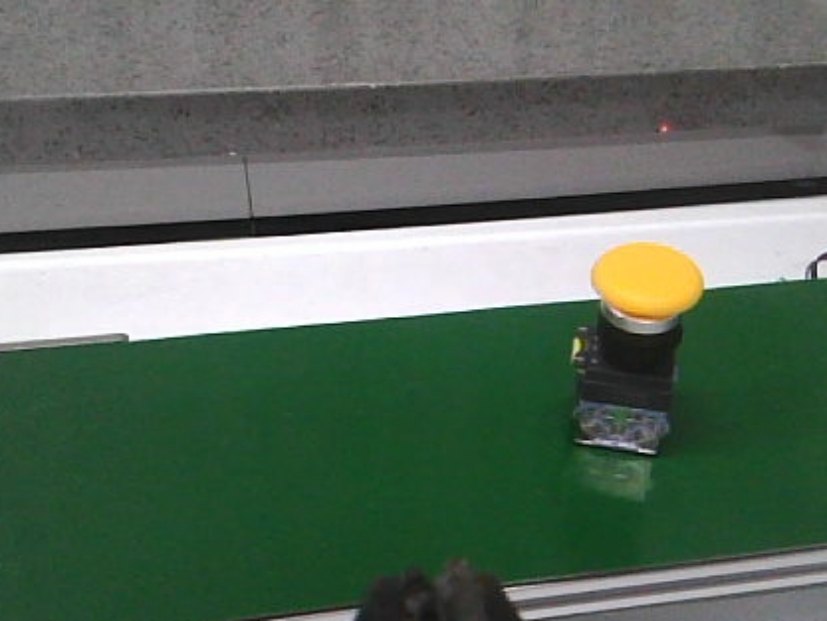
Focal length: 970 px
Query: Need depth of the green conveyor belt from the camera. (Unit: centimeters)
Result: 36.0 cm
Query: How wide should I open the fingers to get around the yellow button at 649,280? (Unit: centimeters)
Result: 3.7 cm
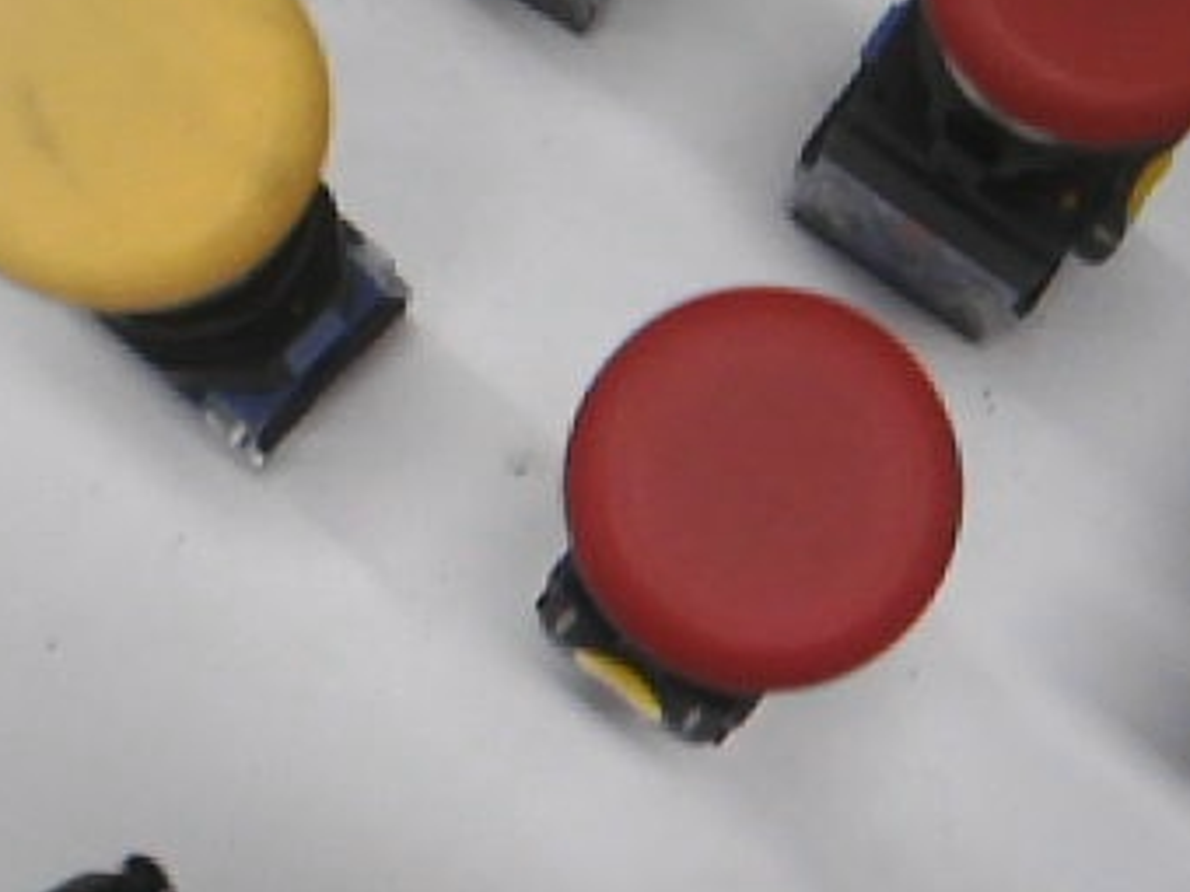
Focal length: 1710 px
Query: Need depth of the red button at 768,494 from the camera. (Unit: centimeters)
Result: 16.1 cm
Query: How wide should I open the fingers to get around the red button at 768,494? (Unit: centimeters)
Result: 3.8 cm
